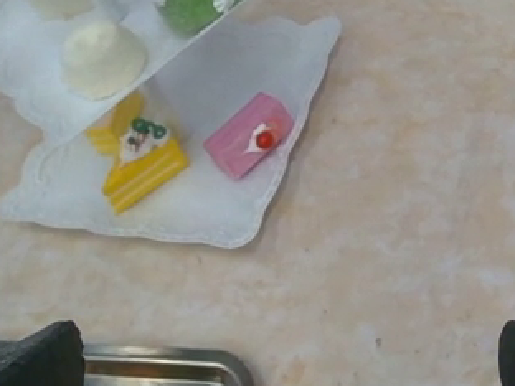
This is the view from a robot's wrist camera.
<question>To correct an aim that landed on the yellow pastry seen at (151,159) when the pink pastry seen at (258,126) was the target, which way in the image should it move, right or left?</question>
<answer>right</answer>
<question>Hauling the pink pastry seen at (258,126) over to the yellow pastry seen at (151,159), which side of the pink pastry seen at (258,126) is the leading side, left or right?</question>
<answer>left</answer>
